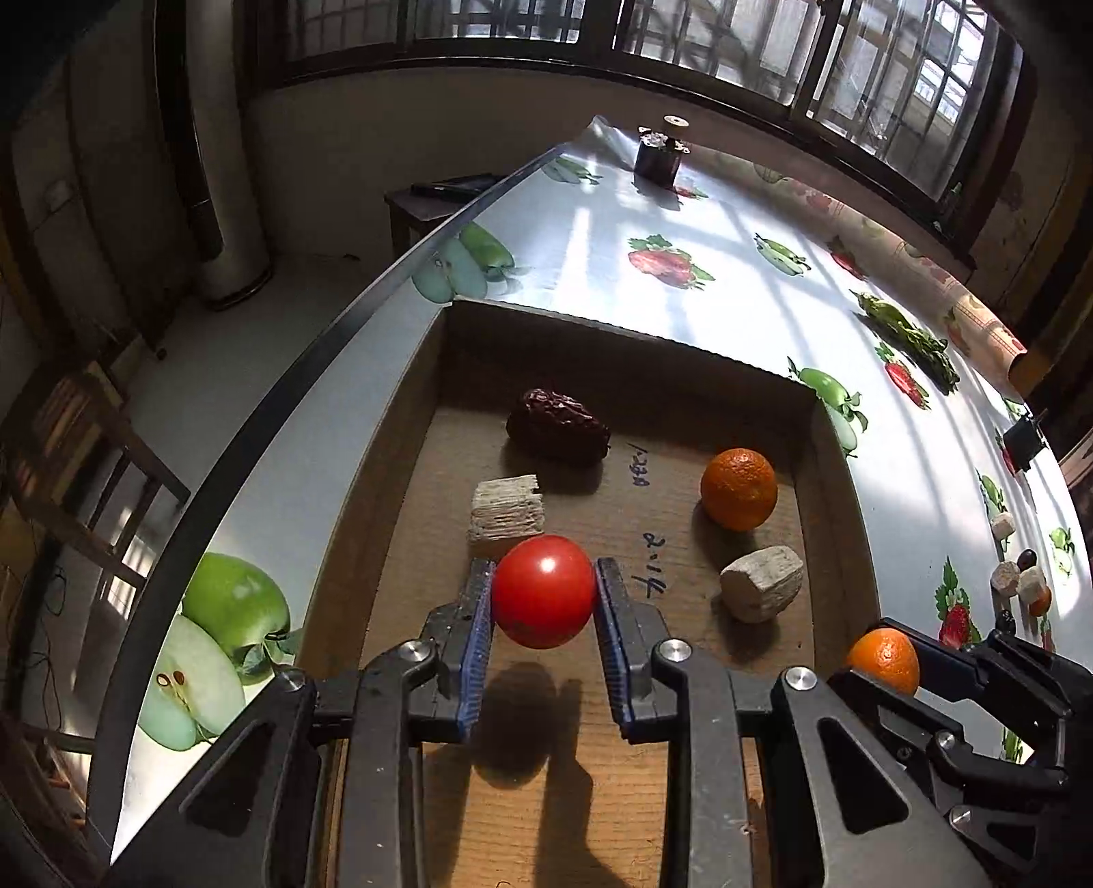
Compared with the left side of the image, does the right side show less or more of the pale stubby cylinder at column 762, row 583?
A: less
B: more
B

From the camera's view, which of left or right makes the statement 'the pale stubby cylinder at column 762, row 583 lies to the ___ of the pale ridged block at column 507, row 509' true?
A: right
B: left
A

